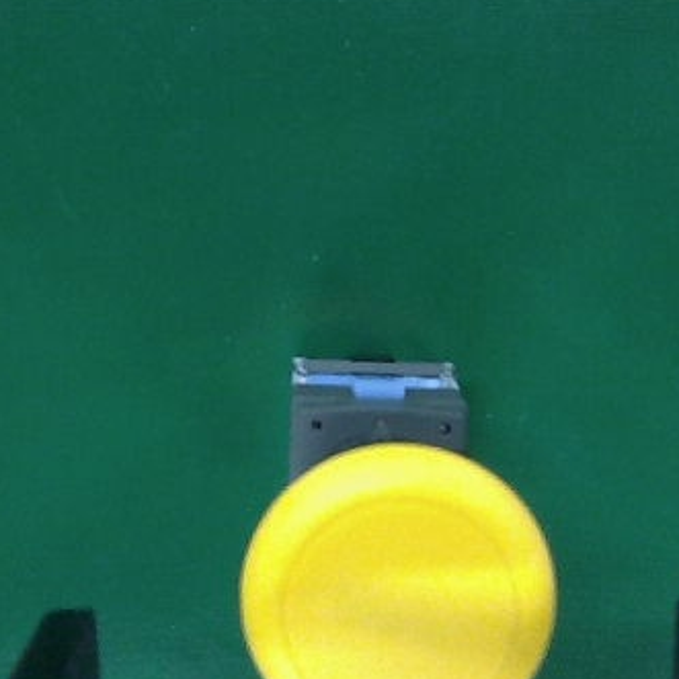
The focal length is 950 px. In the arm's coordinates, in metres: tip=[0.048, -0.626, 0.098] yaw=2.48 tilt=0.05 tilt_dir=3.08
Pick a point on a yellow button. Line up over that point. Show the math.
Yellow button: pixel (398, 583)
Where the gripper would land: (380, 624)
Offset right in the picture ≈ 0.001 m
Offset up in the picture ≈ 0.013 m
Picture right, in the arm's axes = (cos(yaw), sin(yaw)) = (cos(2.48), sin(2.48)) = (-0.789, 0.614)
Picture up, in the arm's axes = (-sin(yaw), cos(yaw)) = (-0.614, -0.789)
Move = offset right × picture right + offset up × picture up = 0.001 × (-0.789, 0.614) + 0.013 × (-0.614, -0.789) = (-0.009, -0.010) m
New position = tip + move = (0.048, -0.626) + (-0.009, -0.010) = (0.039, -0.636) m
Distance to move = √((-0.009)² + (-0.010)²) = 0.013 m
Already lined up (within 0.02 m)? 0.013 < 0.02, so yes
